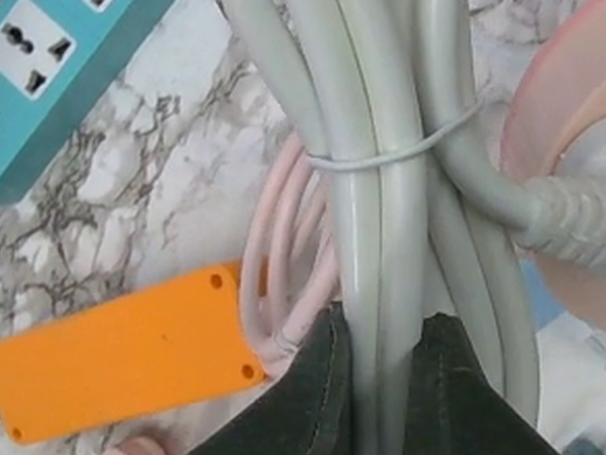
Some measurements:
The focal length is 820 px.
The surface at [524, 439] has a depth from the camera of 0.084 m.
The camera depth at the surface at [474, 150] is 0.131 m.
The z-distance from the camera to the surface at [202, 366] is 0.365 m.
From the lens, the surface at [104, 94] is about 0.406 m away.
As the crow flies, the surface at [25, 269] to the surface at [524, 439] is 0.377 m.
In camera coordinates, the surface at [457, 100] has a depth of 0.127 m.
The depth of the surface at [25, 269] is 0.427 m.
